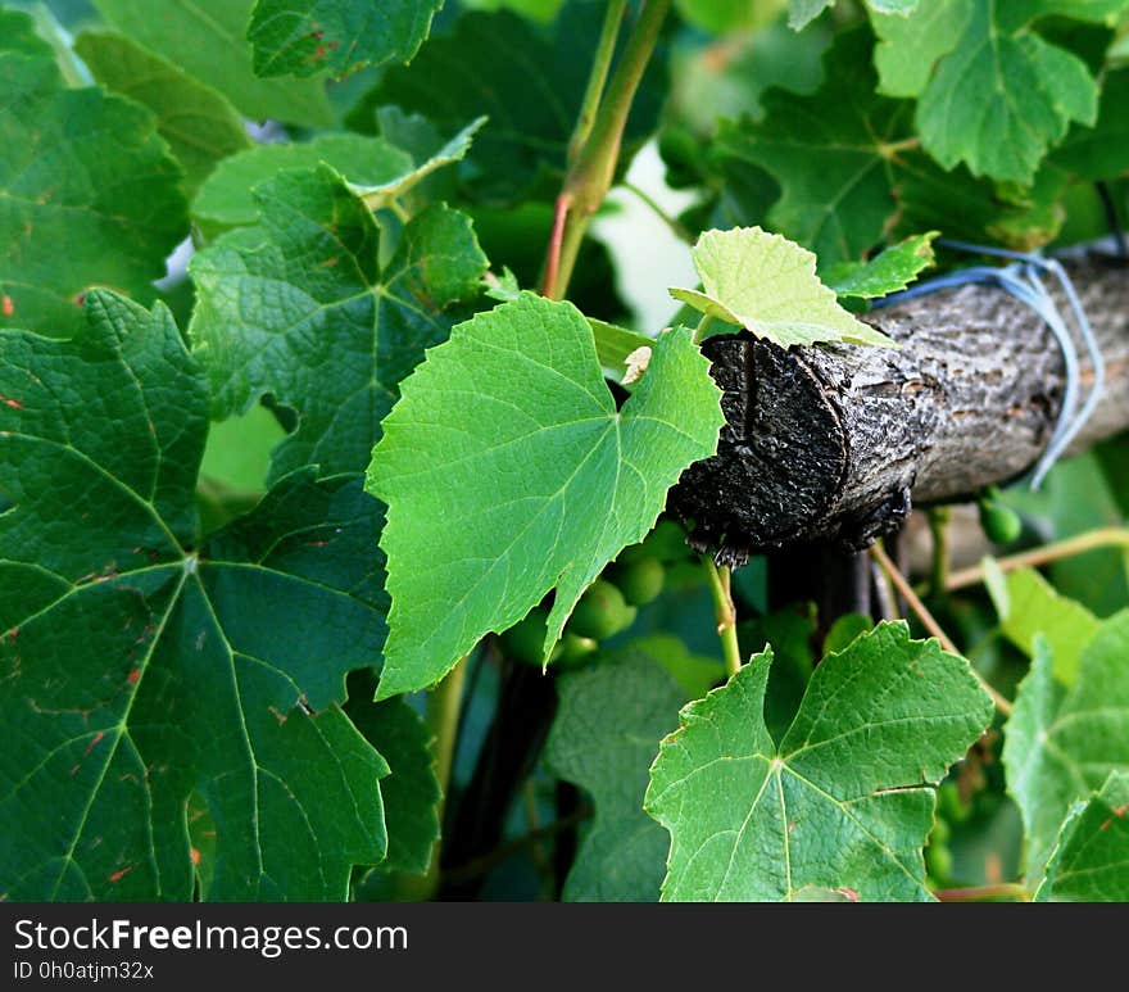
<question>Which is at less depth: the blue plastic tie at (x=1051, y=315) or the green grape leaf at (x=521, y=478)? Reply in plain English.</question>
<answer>The green grape leaf is closest.</answer>
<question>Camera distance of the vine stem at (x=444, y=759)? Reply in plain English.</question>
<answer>It's 539 mm away.</answer>
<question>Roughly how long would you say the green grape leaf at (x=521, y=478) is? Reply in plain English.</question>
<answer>I'd say 103 mm.</answer>
